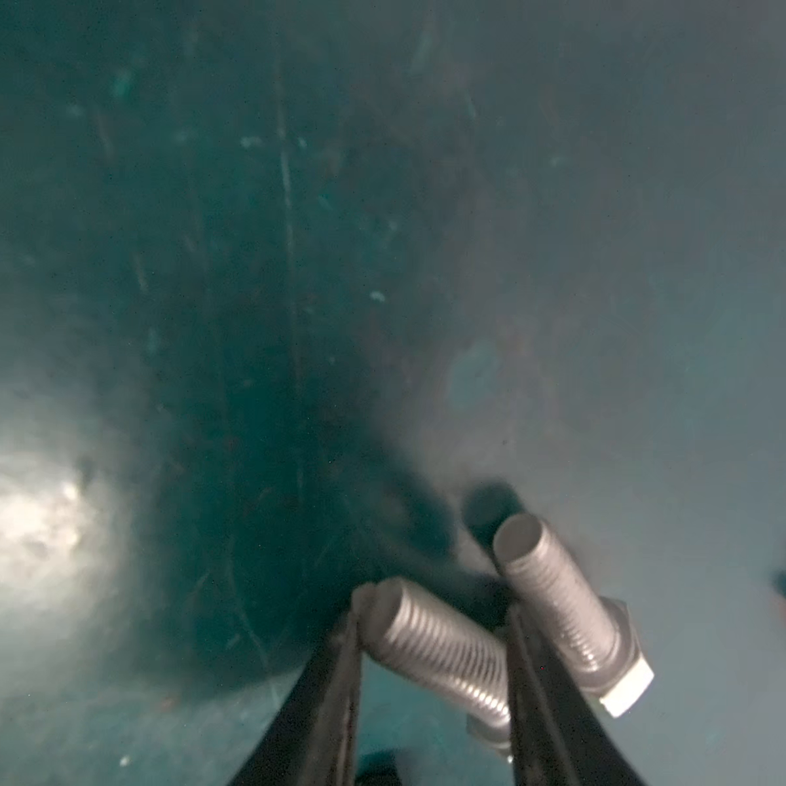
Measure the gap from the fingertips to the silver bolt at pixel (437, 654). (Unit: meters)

roughly 0.007 meters

